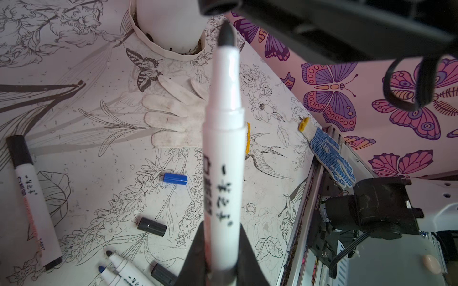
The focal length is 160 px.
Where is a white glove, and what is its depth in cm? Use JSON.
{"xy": [186, 107], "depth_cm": 30.4}
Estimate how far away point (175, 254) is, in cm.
21.4
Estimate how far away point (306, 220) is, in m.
0.34
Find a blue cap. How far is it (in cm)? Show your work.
Position in the image: (170, 178)
Edges: (163, 177), (187, 180)
Apparent span = sqrt((187 - 163)**2 + (180 - 177)**2) = 24 px
True span ~ 3.3 cm
Distance = focal length * true span / apparent span = 160 * 3.3 / 24 = 22.0 cm
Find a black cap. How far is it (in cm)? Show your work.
Position in the image: (148, 225)
Edges: (139, 222), (165, 232)
Apparent span = sqrt((165 - 139)**2 + (232 - 222)**2) = 28 px
True span ~ 3.4 cm
Distance = focal length * true span / apparent span = 160 * 3.4 / 28 = 19.4 cm
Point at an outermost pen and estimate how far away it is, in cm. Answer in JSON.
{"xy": [226, 84], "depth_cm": 4.4}
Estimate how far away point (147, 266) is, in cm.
19.6
